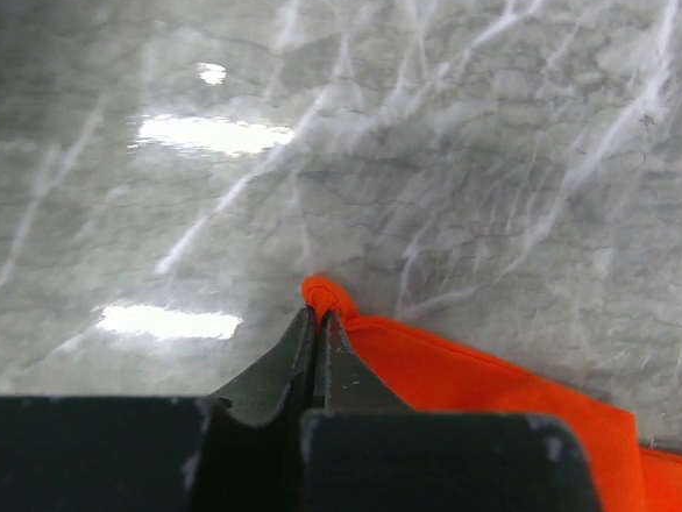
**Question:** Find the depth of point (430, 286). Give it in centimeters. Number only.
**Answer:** 16.0

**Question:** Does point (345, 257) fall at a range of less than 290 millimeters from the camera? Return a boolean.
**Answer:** true

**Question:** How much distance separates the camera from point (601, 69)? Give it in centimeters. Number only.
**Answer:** 15.1

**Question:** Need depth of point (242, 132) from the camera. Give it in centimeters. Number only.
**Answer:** 14.6

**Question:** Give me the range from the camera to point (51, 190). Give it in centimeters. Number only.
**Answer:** 14.5

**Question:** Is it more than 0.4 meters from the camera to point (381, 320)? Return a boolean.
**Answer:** false

